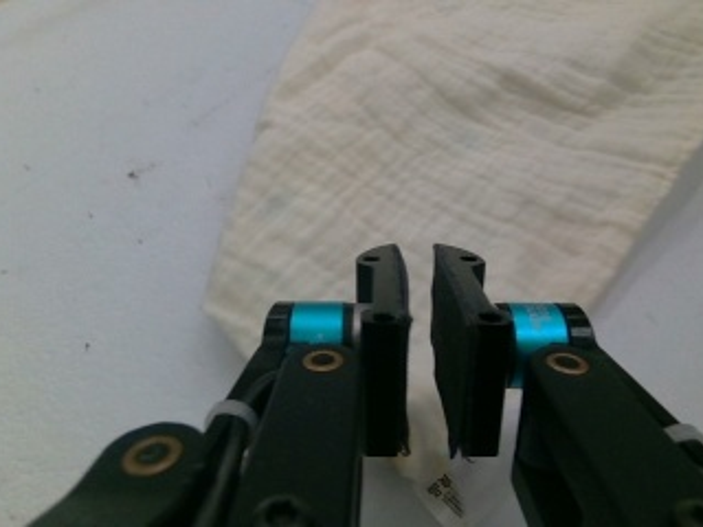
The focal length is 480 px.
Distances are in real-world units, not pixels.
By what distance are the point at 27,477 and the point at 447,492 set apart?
125 millimetres

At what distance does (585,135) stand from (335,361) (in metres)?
0.178

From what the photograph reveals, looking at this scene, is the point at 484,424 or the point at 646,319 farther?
the point at 646,319

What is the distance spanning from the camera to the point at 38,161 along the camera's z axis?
240 millimetres

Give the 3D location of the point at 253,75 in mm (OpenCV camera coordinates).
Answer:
(-54, -104, 266)

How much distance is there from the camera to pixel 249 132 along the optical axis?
23.6 centimetres

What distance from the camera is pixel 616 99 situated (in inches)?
8.13

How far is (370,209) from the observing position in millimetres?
186

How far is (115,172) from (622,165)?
0.733 feet

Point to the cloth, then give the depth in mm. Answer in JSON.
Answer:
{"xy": [475, 141], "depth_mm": 203}

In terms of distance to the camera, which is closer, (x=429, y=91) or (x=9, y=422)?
(x=9, y=422)

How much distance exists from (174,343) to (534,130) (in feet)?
0.553

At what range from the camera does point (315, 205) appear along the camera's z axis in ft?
0.617

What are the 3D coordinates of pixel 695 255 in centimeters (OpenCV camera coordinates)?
(12.5, -0.3, 16.8)

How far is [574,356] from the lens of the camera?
0.071m

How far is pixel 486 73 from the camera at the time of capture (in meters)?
0.218

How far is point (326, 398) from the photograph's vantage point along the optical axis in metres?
0.063

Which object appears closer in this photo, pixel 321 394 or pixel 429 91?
pixel 321 394
